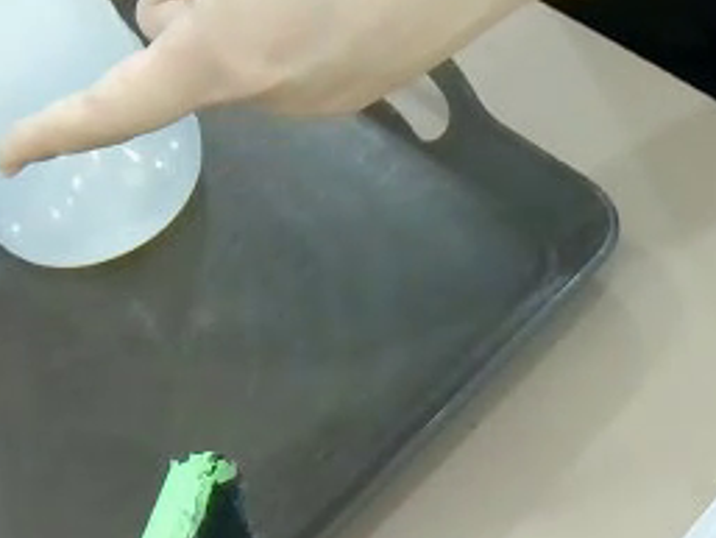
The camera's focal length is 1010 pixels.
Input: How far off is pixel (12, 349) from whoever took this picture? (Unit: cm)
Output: 41.3 centimetres.
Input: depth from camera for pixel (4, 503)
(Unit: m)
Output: 0.373 metres.
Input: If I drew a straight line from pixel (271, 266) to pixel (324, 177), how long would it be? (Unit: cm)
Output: 5.2 centimetres.
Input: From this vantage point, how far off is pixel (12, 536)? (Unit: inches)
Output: 14.4 inches.
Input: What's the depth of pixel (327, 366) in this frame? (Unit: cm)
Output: 39.5 centimetres.
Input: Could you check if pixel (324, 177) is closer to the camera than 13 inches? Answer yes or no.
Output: No.
